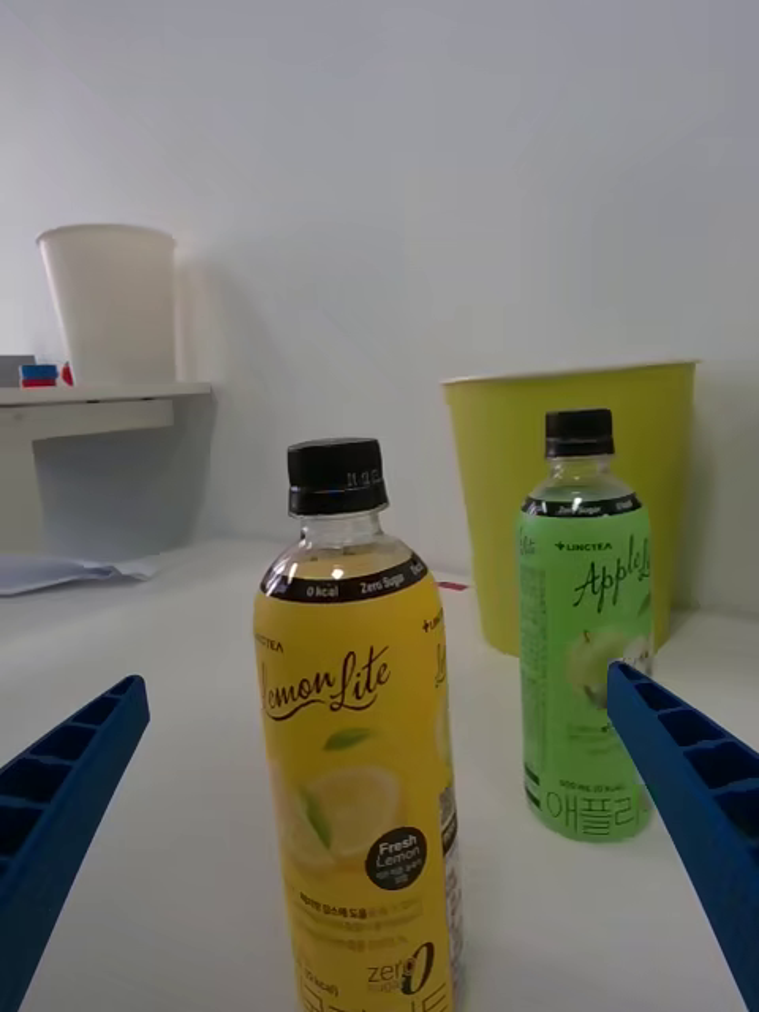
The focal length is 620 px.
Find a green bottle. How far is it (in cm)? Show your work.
Pixel: (584, 549)
Endpoints: (581, 412), (590, 840)
Size in the image = sqrt((590 - 581)^2 + (840 - 412)^2) = 428 px
True size: about 20.5 cm
Depth = focal length * true size / size in the image = 620 * 20.5 / 428 = 29.7 cm
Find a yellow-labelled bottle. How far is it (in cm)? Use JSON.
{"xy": [351, 644], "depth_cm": 17.6}
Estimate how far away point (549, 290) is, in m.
0.61
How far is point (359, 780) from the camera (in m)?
0.18
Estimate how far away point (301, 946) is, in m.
0.21
